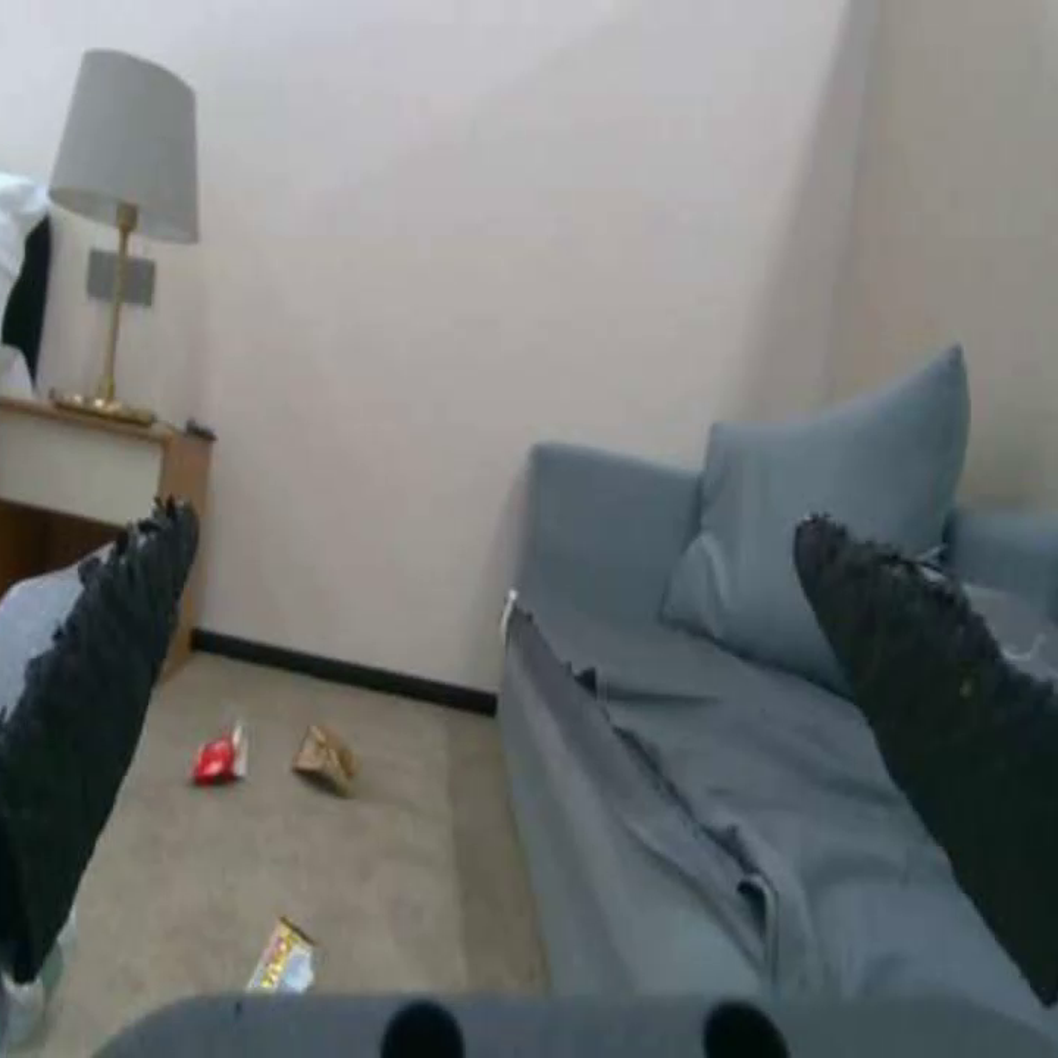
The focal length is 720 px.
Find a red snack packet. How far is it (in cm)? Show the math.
Location: (222, 761)
Edges: (193, 760), (247, 750)
Size in the image = sqrt((247 - 193)^2 + (760 - 750)^2) = 55 px
Actual size: about 9.5 cm
Depth = focal length * actual size / size in the image = 720 * 9.5 / 55 = 124.4 cm
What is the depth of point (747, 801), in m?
0.646
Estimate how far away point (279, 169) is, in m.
1.907
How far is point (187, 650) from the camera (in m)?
1.863
